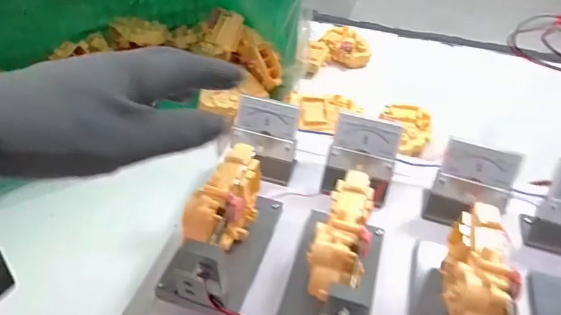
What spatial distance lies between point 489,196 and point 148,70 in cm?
30.8

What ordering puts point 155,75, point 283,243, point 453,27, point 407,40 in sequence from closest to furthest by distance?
point 155,75
point 283,243
point 407,40
point 453,27

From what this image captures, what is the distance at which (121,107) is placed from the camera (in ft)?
0.636

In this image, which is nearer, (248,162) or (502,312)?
(502,312)

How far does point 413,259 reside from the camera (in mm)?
363

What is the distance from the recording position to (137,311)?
12.39 inches

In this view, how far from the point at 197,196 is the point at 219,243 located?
3.8 cm

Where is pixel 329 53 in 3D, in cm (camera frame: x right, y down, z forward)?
(8.4, -17.8, 69.8)

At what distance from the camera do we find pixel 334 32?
730mm

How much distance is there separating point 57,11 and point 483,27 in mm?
810

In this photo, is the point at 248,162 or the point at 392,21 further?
the point at 392,21

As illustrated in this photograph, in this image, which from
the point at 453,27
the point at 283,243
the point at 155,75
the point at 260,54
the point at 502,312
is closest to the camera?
the point at 155,75

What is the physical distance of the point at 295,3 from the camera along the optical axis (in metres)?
0.510

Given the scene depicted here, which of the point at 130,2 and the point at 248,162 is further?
the point at 130,2

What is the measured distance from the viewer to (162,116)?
0.208 meters

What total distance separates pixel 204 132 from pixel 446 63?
643 millimetres

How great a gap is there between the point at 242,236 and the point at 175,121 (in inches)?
6.39

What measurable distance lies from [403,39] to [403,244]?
0.537 meters

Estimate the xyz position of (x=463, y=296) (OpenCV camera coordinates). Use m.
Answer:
(0.118, 0.090, 0.265)

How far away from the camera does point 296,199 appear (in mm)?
396

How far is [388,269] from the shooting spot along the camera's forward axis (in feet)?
1.163

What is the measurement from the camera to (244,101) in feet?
1.299

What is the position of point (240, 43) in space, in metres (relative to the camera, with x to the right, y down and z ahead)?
(-0.057, -0.162, 0.580)
